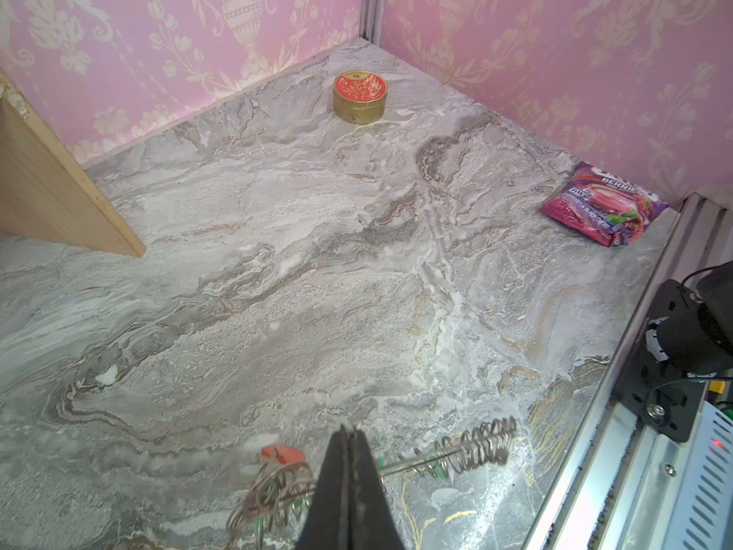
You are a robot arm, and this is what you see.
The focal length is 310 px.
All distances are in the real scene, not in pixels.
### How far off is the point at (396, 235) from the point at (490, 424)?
244mm

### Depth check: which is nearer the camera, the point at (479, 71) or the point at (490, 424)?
The point at (490, 424)

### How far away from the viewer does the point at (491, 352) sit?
373mm

